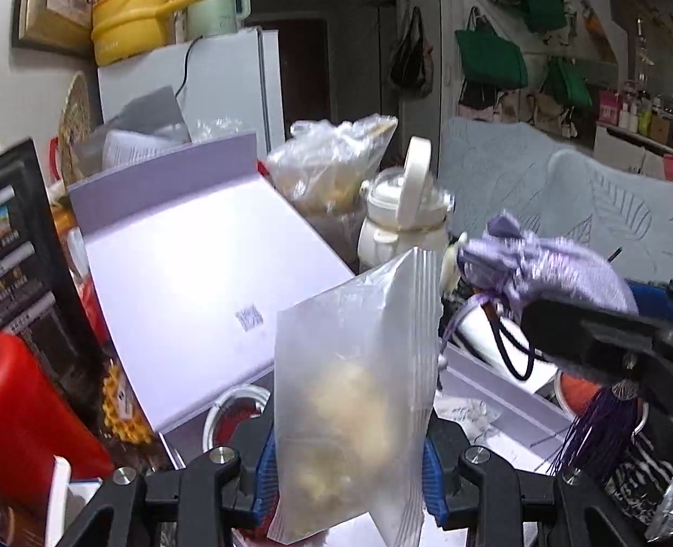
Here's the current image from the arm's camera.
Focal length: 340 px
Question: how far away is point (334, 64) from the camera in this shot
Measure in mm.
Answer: Somewhere near 3183 mm.

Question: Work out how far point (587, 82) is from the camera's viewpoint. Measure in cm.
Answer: Depth: 158.1 cm.

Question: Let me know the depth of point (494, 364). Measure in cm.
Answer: Around 28.8 cm.

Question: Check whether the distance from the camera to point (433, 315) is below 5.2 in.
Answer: Yes.

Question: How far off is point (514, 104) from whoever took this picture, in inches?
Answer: 67.7 in from the camera.

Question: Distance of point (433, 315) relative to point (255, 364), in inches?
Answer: Approximately 7.2 in.

